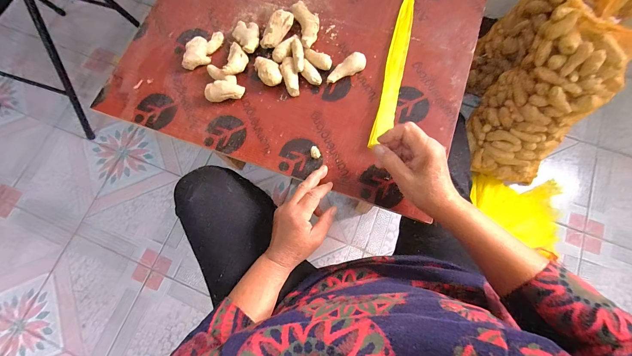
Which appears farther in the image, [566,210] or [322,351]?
[566,210]

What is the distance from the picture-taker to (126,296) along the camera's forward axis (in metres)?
0.854

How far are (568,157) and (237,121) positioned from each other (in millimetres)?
1125

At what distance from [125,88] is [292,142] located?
32.6 cm

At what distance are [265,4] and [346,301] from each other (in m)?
0.550

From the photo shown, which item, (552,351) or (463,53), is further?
(463,53)

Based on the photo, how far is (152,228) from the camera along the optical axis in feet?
2.942

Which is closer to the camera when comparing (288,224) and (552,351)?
(552,351)

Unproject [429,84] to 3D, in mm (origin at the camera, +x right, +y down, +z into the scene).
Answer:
(196, -161, 462)

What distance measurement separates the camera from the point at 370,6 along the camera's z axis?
512 millimetres

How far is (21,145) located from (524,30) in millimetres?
1917

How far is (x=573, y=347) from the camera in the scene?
0.261 m

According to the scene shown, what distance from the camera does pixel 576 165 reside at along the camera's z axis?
926 millimetres

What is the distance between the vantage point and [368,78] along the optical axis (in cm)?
47.0

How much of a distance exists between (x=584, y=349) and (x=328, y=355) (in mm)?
257

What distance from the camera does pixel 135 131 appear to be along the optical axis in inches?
40.16

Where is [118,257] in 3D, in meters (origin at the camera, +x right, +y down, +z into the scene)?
(-0.654, 0.264, 0.890)

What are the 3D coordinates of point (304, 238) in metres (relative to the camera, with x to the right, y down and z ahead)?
(-0.016, 0.084, 0.373)

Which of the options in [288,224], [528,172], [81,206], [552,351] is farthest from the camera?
[81,206]

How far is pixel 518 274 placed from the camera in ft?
0.959

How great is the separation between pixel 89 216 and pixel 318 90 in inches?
36.67

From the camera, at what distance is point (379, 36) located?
490 mm

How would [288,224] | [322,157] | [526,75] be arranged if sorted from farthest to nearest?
[526,75] > [322,157] > [288,224]
